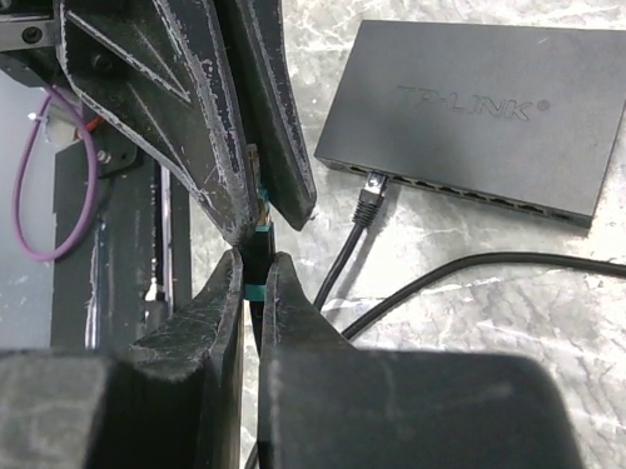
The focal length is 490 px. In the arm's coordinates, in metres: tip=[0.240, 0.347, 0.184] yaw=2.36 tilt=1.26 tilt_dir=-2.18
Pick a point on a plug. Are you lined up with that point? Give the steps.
Plug: at (261, 237)
Where the gripper would land if it went straight down: (407, 317)
Error right in the image ≈ 0.011 m (measured parallel to the ground, though from here the point appears left of the landing spot)
Error up in the image ≈ 0.001 m
Image right, in the arm's axes = (cos(yaw), sin(yaw)) = (cos(2.36), sin(2.36)) = (-0.710, 0.704)
Image up, in the arm's axes = (-sin(yaw), cos(yaw)) = (-0.704, -0.710)
Move = error right * image right + error up * image up = 0.011 * (-0.710, 0.704) + 0.001 * (-0.704, -0.710) = (-0.009, 0.007) m
New position = tip + move = (0.240, 0.347) + (-0.009, 0.007) = (0.231, 0.354) m
Length of the move = sqrt((-0.009)^2 + 0.007^2) = 0.011 m
Lined up (within 0.02 m)? 0.011 < 0.02, so yes
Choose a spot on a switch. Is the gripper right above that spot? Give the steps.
Switch: at (480, 116)
Where the gripper would land if it went straight down: (407, 317)
Error right in the image ≈ 0.057 m
Error up in the image ≈ 0.103 m
Image right, in the arm's axes = (cos(yaw), sin(yaw)) = (cos(2.36), sin(2.36)) = (-0.710, 0.704)
Image up, in the arm's axes = (-sin(yaw), cos(yaw)) = (-0.704, -0.710)
Move = error right * image right + error up * image up = 0.057 * (-0.710, 0.704) + 0.103 * (-0.704, -0.710) = (-0.113, -0.033) m
New position = tip + move = (0.240, 0.347) + (-0.113, -0.033) = (0.127, 0.314) m
Length of the move = sqrt((-0.113)^2 + (-0.033)^2) = 0.118 m
Lined up (within 0.02 m)? 0.118 >= 0.02, so no
